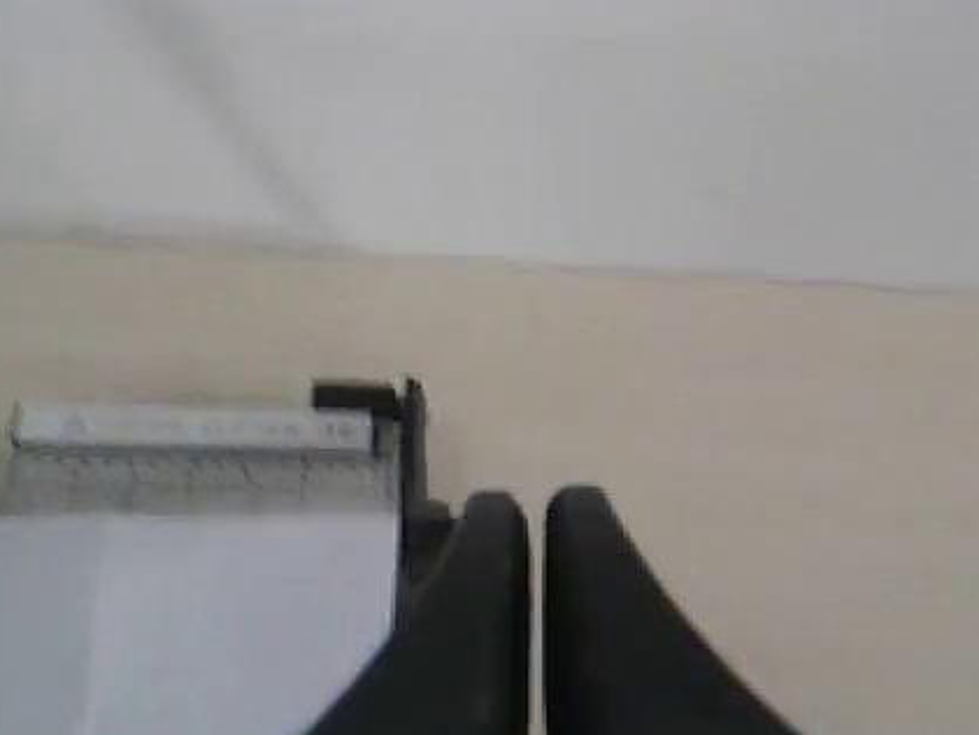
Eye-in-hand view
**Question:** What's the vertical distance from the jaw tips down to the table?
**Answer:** 15.7 inches

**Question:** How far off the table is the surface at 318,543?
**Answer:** 1.4 inches

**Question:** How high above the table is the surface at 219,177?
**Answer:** 2.1 inches

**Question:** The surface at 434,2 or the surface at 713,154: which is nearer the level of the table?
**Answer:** the surface at 713,154

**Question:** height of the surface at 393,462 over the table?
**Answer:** 1.4 inches

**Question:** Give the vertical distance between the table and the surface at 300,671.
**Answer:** 1.4 inches

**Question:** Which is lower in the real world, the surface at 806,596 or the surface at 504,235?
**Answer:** the surface at 806,596

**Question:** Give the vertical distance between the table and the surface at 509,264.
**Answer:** 0.0 inches

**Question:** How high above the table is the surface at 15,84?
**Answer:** 4.3 inches

